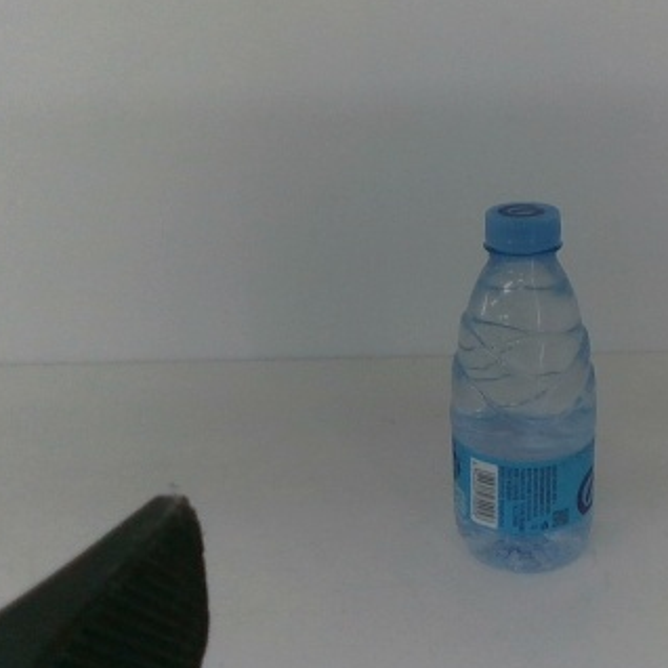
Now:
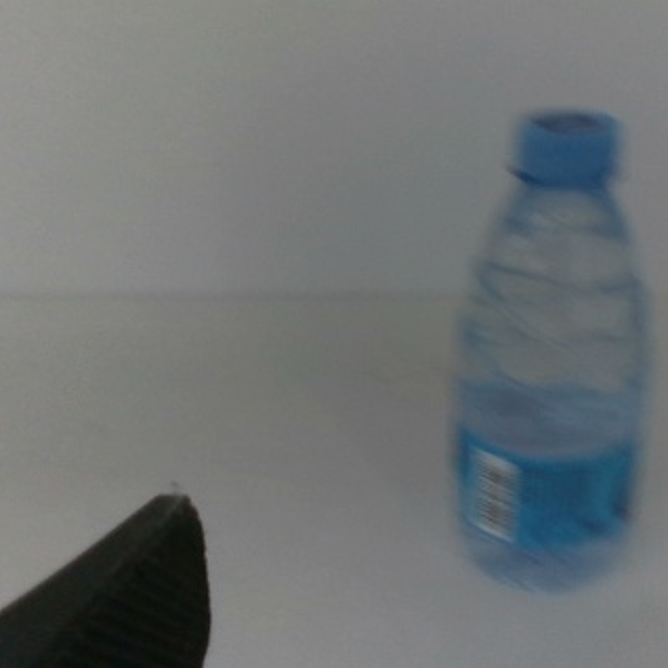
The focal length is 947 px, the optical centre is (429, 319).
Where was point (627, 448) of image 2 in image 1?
[589, 457]
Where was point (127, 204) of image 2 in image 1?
[172, 286]
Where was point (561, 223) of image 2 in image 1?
[528, 286]
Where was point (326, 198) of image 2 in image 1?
[339, 277]
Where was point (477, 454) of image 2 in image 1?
[473, 463]
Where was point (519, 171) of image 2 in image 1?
[488, 246]
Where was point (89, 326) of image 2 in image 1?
[140, 389]
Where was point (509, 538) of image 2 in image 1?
[496, 526]
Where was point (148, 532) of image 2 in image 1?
on the gripper
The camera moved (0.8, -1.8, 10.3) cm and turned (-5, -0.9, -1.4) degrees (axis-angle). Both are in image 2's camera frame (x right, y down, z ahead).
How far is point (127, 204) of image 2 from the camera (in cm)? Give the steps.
Same point in image 1: (172, 286)
Lens distortion: small
Without the rotation = (172, 286) rotated by (5, 0.9, 1.4) degrees = (188, 197)
Disparity in x = 188 - 127 = 61 px
Pixels from centre = 188 - 429 = -241 px
Depth = (focal length * move right - pixels from centre * move ahead) / disparity = (947 * 0.8 - (-241) * 10.3) / 61 = (757.6 - (-2482.3)) / 61 = 3239.9 / 61 = 53.1 cm
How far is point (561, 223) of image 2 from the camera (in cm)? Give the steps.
Same point in image 1: (528, 286)
Lens distortion: small
Without the rotation = (528, 286) rotated by (5, 0.9, 1.4) degrees = (546, 205)
Disparity in y = 205 - 223 = -18 px
Pixels from centre = 205 - 319 = -114 px
Depth = (focal length * move down - pixels from centre * move ahead) / disparity = (947 * (-1.8) - (-114) * 10.3) / (-18) = (-1704.6 - (-1174.2)) / (-18) = -530.4 / (-18) = 29.5 cm
